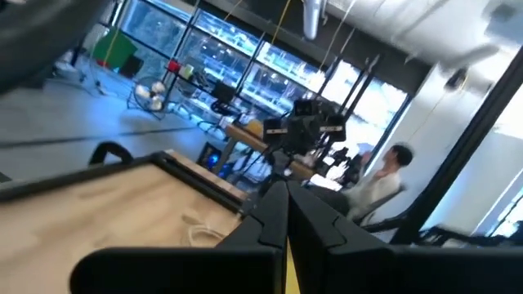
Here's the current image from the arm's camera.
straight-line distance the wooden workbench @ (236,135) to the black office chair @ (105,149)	1449 mm
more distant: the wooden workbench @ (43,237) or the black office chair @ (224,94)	the black office chair
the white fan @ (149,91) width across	444 mm
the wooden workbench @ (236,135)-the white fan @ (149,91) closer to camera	the wooden workbench
